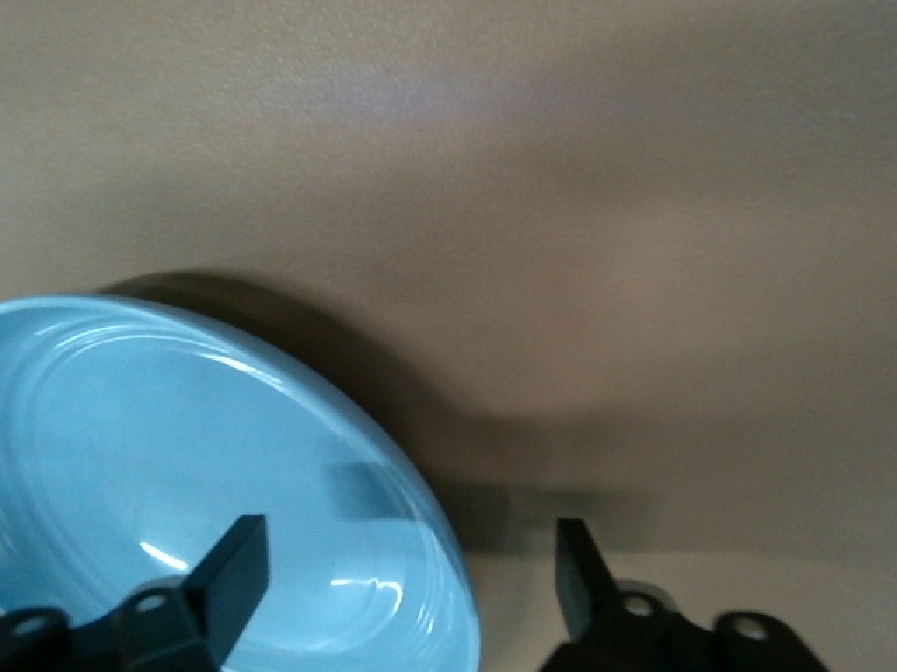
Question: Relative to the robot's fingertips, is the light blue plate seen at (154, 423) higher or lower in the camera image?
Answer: In the camera image, the light blue plate seen at (154, 423) appears higher than the robot's fingertips.

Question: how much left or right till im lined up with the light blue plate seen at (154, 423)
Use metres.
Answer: Approximately 0.087 m to the left.

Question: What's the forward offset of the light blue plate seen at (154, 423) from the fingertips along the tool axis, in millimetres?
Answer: 19 mm ahead.

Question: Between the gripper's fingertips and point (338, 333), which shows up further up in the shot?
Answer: Point (338, 333) is further up in the shot.

